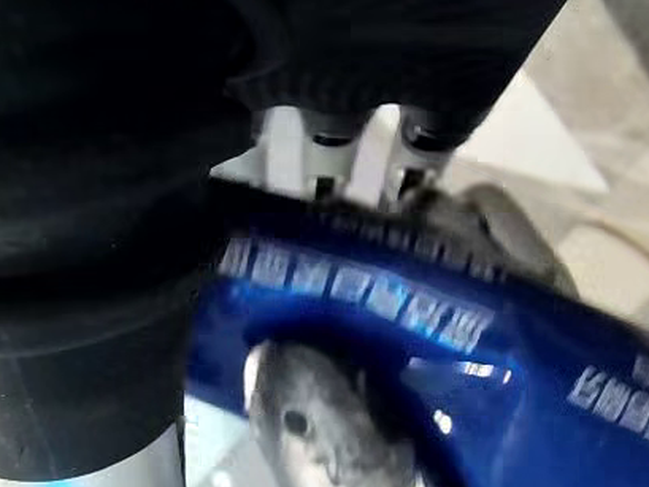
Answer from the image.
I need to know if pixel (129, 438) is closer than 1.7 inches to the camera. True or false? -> False
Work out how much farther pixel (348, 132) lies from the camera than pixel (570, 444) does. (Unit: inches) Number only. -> 1.7
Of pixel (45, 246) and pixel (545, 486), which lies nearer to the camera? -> pixel (45, 246)
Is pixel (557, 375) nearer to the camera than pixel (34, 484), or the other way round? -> pixel (34, 484)
